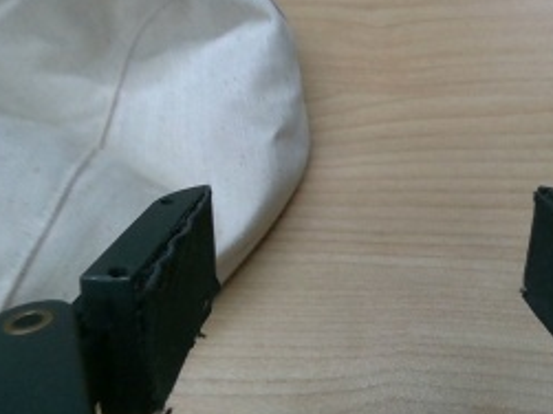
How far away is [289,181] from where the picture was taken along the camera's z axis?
17.0 cm

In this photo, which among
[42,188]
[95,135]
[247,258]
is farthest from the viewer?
[95,135]

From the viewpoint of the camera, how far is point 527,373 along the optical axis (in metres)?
0.128

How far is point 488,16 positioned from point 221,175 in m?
0.150

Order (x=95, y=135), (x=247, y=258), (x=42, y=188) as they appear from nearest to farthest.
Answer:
(x=42, y=188), (x=247, y=258), (x=95, y=135)

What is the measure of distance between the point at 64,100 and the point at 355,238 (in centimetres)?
12.6

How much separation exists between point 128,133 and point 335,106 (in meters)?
0.083

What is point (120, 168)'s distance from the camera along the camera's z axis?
152 millimetres

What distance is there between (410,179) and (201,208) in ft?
0.336

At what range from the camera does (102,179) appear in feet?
0.473

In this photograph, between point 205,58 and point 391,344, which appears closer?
point 391,344

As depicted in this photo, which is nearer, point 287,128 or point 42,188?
point 42,188

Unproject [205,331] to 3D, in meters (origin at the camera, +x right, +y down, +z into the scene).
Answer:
(-0.022, 0.039, 0.156)

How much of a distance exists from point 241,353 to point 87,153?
0.076m

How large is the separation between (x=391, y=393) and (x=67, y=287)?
3.59 inches

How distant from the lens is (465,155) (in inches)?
6.81

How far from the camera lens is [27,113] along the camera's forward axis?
0.179m

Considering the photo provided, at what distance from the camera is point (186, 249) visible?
8.3 cm

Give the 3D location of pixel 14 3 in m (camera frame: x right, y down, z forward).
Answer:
(-0.095, -0.074, 0.181)

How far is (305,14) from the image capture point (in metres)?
0.242

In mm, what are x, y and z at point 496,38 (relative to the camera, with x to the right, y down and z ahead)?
(100, -77, 205)

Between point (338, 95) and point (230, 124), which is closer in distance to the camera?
point (230, 124)

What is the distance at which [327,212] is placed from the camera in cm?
17.2
